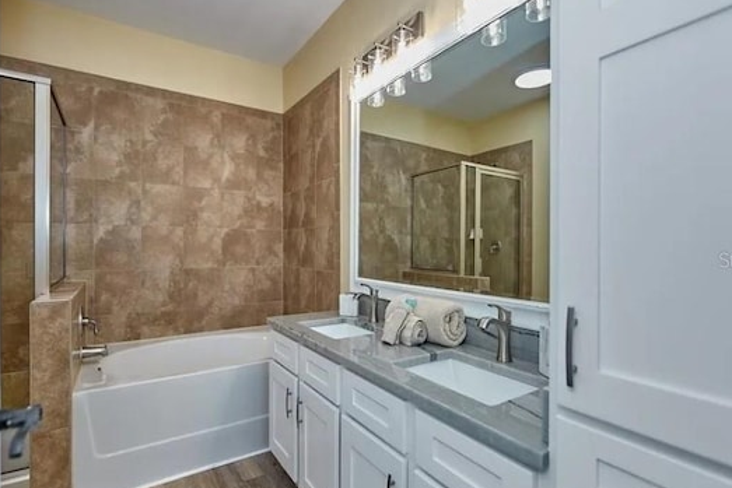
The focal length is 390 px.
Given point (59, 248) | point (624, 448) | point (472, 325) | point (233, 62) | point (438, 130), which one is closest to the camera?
point (624, 448)

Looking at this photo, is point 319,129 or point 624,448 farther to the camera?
point 319,129

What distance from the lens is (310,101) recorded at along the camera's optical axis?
2.91 metres

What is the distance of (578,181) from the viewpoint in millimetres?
742

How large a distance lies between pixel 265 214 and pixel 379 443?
94.2 inches

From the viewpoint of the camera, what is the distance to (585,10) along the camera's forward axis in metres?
0.74

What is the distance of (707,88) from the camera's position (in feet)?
1.96

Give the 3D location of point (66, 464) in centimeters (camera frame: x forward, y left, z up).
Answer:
(178, 142, -105)

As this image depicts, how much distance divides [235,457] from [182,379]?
1.94 ft

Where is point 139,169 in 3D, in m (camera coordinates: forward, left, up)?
(2.78, 1.63, 0.53)

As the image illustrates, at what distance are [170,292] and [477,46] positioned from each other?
259cm

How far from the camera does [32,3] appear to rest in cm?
247

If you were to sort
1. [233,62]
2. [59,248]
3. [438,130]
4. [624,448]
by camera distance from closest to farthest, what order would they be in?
[624,448] → [438,130] → [59,248] → [233,62]

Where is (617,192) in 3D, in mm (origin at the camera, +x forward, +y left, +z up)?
(686, -442, 90)

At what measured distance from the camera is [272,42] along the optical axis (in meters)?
2.97

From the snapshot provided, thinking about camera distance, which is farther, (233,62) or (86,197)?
(233,62)

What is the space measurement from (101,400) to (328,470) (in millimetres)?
1306

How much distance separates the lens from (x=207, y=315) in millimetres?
3013

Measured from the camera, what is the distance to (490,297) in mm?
1537

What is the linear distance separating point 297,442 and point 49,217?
6.24 feet

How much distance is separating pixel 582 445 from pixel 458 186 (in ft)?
4.01

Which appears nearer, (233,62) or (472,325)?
(472,325)

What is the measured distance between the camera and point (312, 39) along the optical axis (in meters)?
2.88
